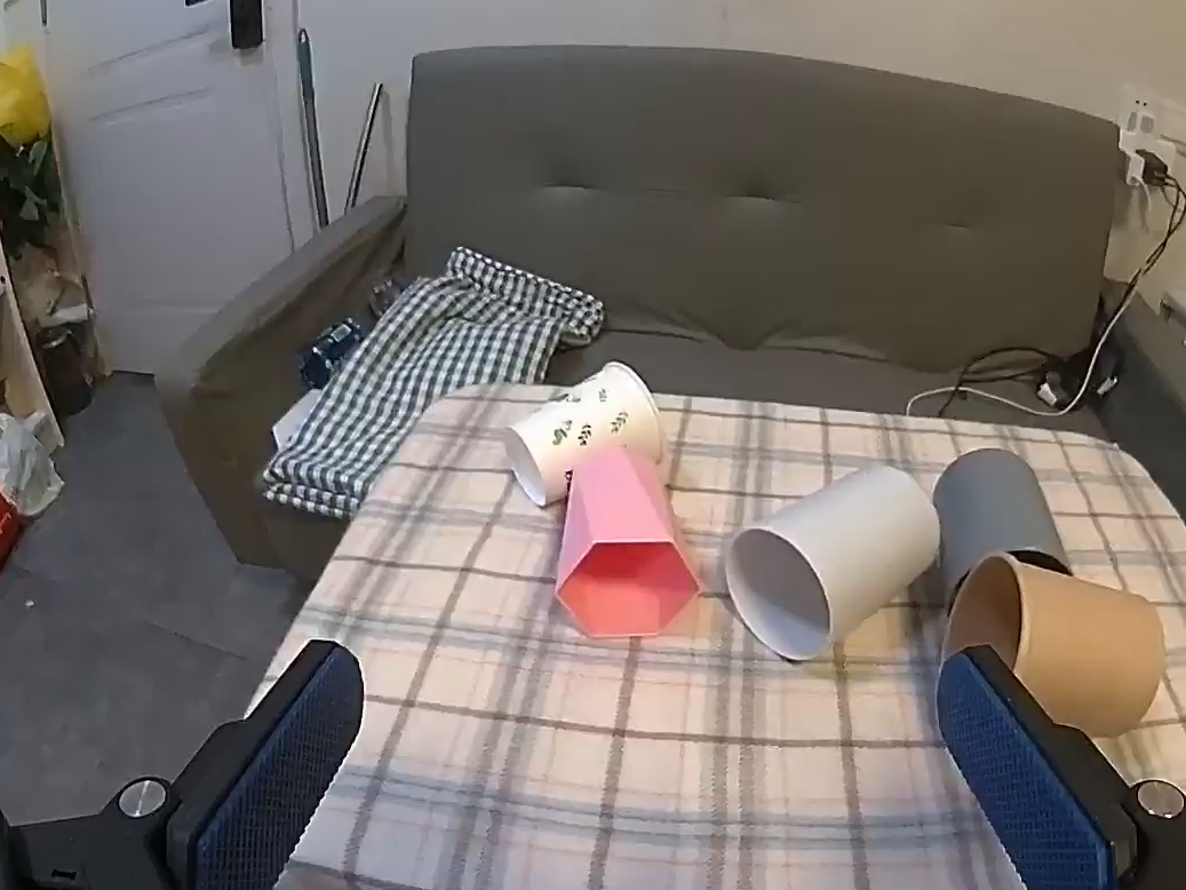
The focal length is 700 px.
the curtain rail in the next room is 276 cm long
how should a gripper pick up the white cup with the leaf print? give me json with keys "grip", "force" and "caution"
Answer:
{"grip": "close around the sides of the body", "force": "light", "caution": "it touches the pink container, so lift it slowly"}
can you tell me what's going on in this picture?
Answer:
a gripper is reaching over a table with a plaid cloth where several cups and cup-like containers lie on their sides, with a sofa behind it.
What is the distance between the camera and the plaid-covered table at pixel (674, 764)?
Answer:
About 28.6 centimetres
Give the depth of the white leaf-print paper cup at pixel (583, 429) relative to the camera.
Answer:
About 41.0 centimetres
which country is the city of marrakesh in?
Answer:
morocco
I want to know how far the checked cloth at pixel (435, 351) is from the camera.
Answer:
About 90.3 centimetres
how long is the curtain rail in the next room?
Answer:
276 cm
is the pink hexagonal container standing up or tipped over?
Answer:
tipped over on its side
